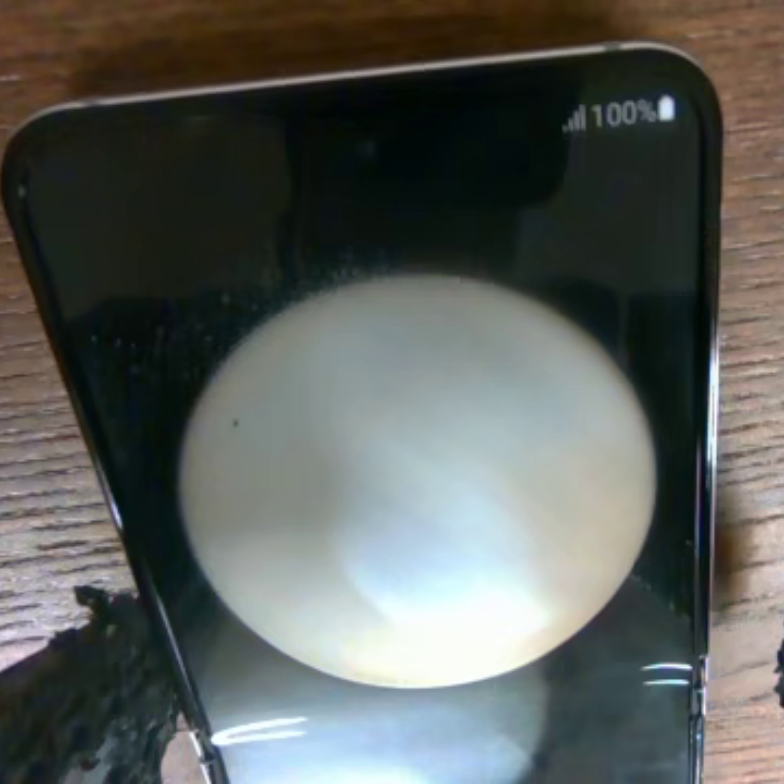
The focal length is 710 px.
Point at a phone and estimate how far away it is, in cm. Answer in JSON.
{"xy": [510, 173], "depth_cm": 7.1}
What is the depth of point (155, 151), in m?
0.068
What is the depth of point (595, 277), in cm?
7.6
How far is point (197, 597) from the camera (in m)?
0.086
